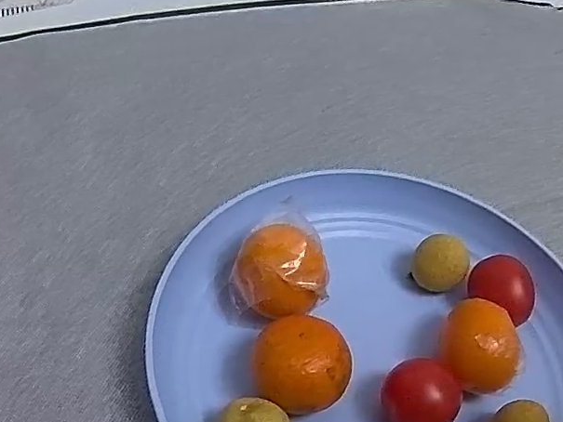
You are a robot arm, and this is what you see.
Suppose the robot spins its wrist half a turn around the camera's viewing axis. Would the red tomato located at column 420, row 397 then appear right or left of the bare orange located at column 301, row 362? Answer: Left
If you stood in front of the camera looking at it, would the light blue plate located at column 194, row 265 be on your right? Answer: Yes
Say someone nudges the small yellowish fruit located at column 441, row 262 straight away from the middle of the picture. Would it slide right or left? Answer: Right
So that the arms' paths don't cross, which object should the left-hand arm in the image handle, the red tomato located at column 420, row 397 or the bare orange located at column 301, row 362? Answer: The bare orange
